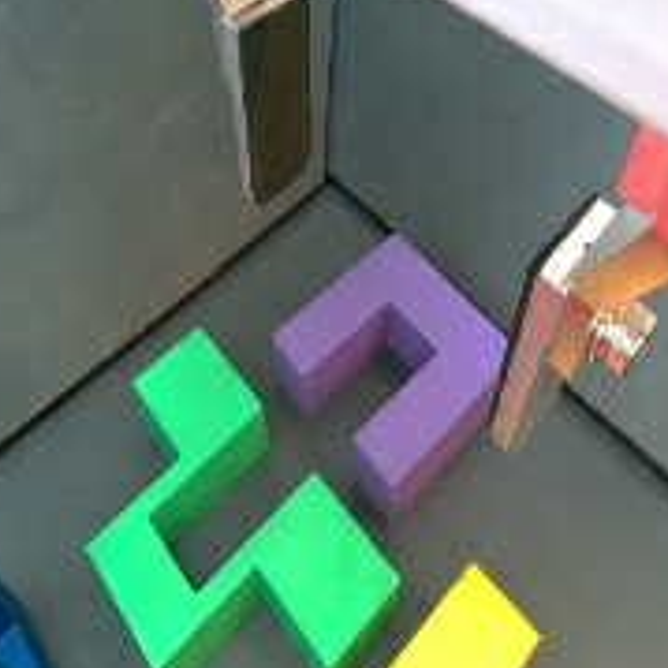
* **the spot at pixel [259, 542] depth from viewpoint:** 27cm
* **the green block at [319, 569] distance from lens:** 26cm
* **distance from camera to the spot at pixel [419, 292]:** 35cm
